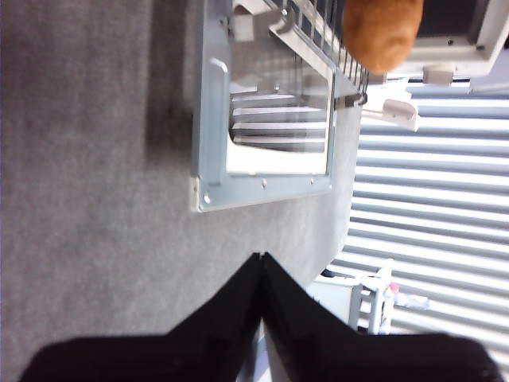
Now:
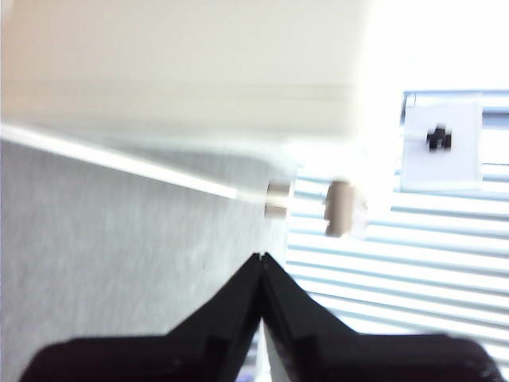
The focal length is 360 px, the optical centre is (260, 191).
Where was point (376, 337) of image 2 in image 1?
on the gripper
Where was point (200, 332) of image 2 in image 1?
on the gripper
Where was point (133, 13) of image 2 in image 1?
out of view
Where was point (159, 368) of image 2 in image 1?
on the gripper
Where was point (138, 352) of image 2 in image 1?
on the gripper
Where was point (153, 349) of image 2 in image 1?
on the gripper
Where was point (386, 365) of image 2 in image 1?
on the gripper
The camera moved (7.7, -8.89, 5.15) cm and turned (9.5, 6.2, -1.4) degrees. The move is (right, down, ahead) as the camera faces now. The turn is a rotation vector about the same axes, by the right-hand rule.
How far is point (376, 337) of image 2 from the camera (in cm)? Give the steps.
Match in image 1: it moves with the camera, so can't triangulate
Estimated depth ≈ 5.6 cm
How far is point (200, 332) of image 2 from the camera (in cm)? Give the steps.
Match in image 1: it moves with the camera, so can't triangulate
Estimated depth ≈ 7.9 cm
